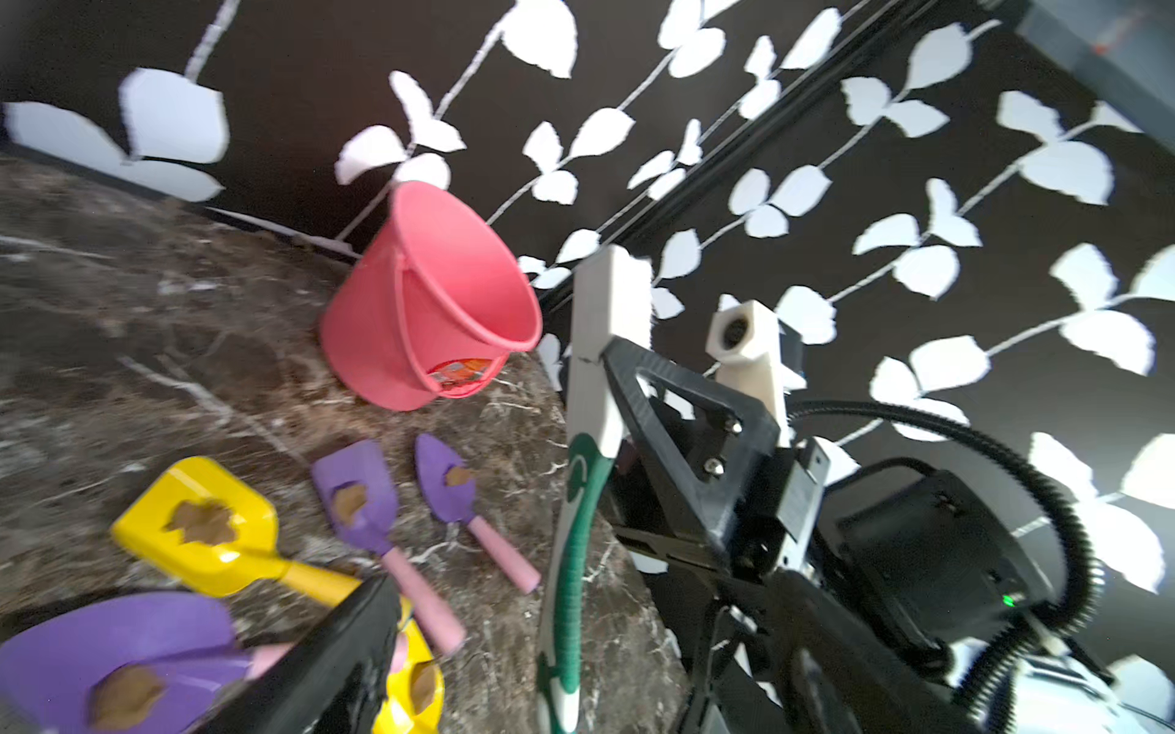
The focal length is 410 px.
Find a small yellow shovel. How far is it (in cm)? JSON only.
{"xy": [202, 526], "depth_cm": 28.4}
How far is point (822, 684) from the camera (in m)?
0.080
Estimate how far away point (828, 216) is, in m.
0.735
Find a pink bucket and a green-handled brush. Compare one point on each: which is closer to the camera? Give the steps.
Pink bucket: at (430, 314), depth ≈ 38.4 cm
Green-handled brush: at (614, 279), depth ≈ 18.9 cm
Comparison: 18.9 < 38.4
Closer: green-handled brush
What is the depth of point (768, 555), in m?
0.157
